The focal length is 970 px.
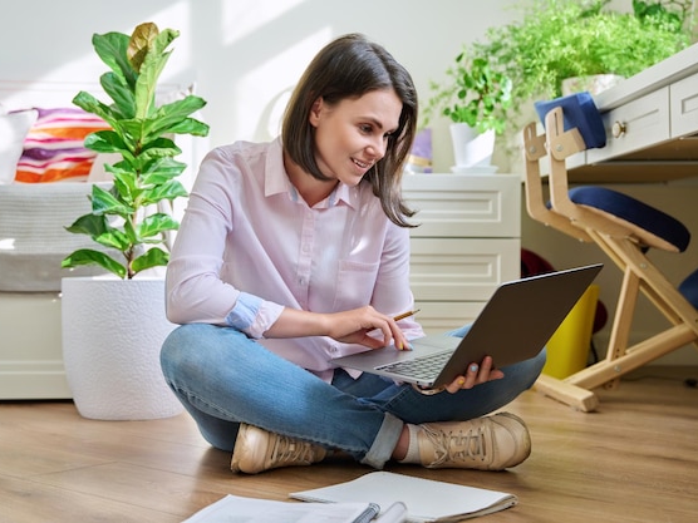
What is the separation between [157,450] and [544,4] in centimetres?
222

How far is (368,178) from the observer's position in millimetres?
1715

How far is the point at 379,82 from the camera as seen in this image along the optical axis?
1574 mm

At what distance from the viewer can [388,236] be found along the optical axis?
1732mm

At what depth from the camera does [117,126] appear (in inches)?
86.5

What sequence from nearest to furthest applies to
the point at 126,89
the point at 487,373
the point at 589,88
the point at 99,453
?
1. the point at 487,373
2. the point at 99,453
3. the point at 126,89
4. the point at 589,88

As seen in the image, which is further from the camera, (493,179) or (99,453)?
(493,179)

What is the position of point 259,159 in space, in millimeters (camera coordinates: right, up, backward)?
(-155, 176, -1686)

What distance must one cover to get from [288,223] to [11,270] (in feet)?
3.52

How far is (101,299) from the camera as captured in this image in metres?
2.22

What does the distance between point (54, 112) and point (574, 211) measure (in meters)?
1.70

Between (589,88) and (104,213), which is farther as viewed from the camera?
(589,88)

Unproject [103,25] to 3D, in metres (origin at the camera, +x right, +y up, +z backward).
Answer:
(-0.83, 0.80, -3.29)

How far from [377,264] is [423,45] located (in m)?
1.86

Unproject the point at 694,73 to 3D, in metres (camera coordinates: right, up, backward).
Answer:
(0.70, 0.38, -1.96)

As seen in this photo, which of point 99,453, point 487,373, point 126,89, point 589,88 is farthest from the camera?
point 589,88

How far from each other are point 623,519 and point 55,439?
115 centimetres

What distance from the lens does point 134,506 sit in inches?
53.8

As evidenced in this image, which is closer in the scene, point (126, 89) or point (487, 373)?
point (487, 373)

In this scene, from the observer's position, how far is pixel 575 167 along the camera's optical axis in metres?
2.73

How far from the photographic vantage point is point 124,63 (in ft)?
7.32

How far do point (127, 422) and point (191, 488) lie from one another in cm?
78

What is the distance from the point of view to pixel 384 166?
1.69 m
